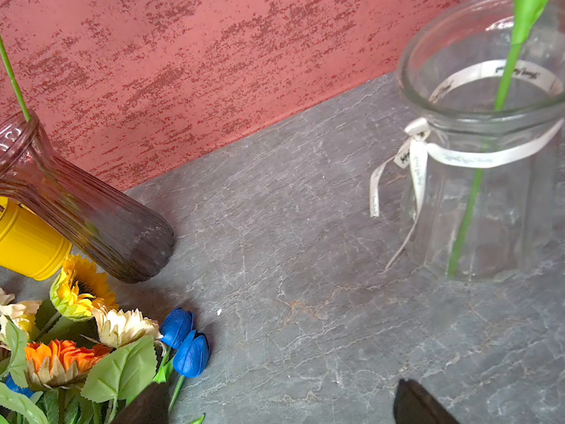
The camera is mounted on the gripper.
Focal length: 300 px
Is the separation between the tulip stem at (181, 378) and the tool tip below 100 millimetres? No.
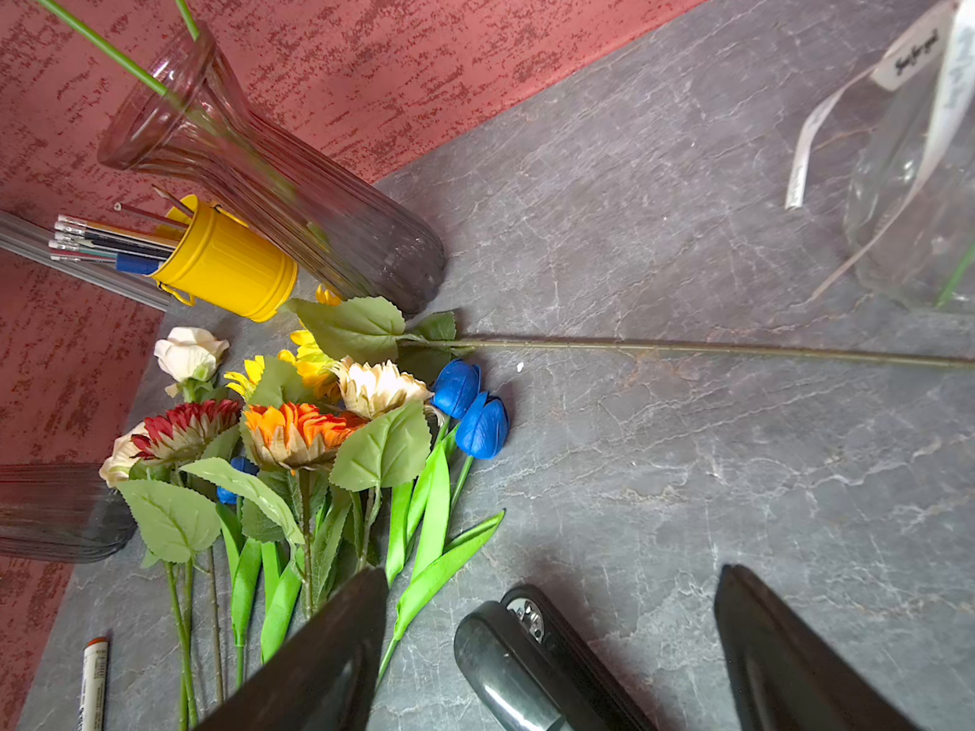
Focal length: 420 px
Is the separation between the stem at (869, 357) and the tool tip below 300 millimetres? Yes.
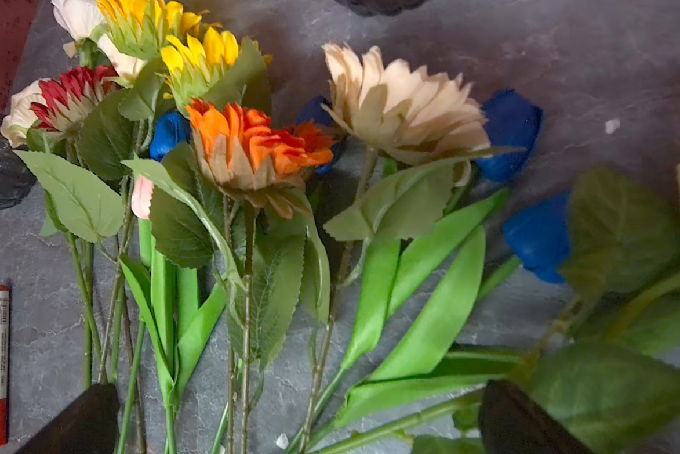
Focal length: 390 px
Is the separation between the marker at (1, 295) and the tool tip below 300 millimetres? No.
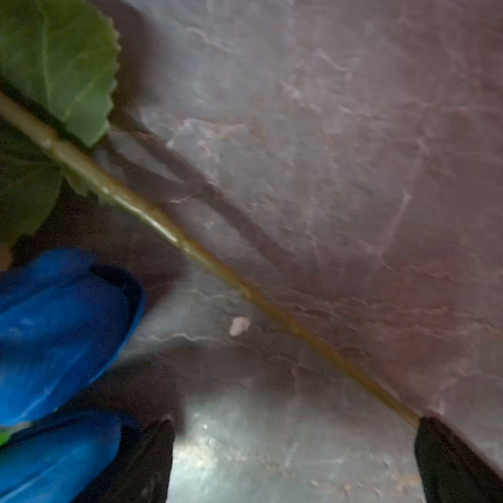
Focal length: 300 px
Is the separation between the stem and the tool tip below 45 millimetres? No.
